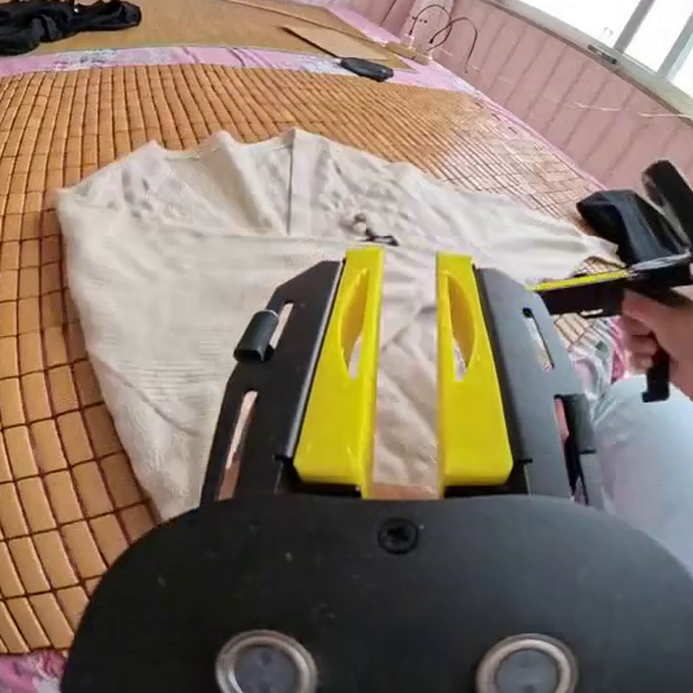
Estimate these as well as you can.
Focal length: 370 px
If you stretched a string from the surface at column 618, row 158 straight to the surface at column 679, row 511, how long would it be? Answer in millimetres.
1503mm.
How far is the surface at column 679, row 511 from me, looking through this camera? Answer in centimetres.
25.3cm.
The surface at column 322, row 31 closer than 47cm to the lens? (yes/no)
No.
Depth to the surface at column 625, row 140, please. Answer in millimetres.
1045mm.
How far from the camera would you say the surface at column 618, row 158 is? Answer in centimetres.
110.2cm.
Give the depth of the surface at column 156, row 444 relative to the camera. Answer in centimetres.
23.8cm.
